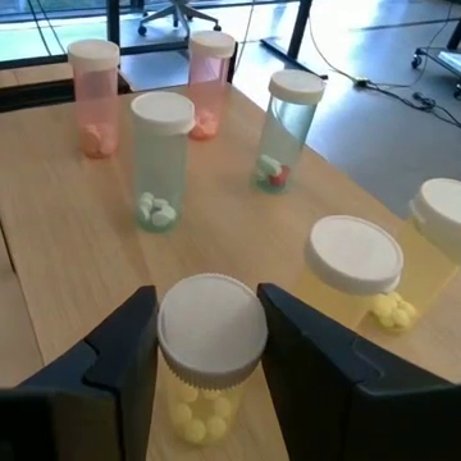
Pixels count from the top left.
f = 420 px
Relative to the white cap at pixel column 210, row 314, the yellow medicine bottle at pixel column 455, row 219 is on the right in the image.
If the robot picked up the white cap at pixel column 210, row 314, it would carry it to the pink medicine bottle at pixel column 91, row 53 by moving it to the left in the frame.
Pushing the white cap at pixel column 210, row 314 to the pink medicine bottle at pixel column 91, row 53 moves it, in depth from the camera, farther
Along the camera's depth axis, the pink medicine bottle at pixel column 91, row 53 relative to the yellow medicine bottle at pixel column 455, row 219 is farther.
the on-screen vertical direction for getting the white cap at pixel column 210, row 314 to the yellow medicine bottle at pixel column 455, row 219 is up
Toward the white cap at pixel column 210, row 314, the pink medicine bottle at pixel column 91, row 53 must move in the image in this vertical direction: down.
